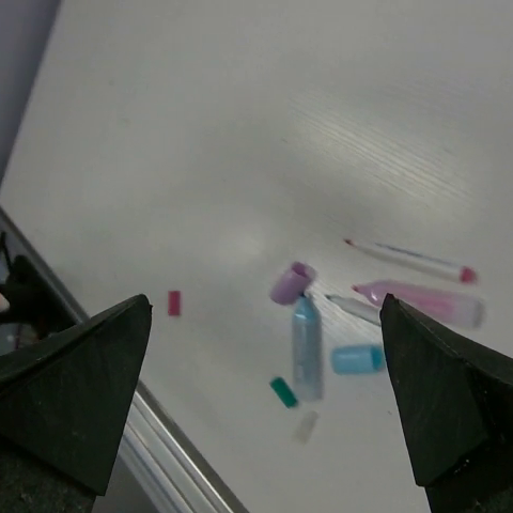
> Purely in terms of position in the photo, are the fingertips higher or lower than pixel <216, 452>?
Higher
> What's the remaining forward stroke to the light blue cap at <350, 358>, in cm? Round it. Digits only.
9
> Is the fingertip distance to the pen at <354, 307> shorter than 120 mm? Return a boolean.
False
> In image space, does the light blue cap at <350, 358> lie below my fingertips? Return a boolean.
True
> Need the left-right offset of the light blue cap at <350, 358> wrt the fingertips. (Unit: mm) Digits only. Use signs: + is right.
68
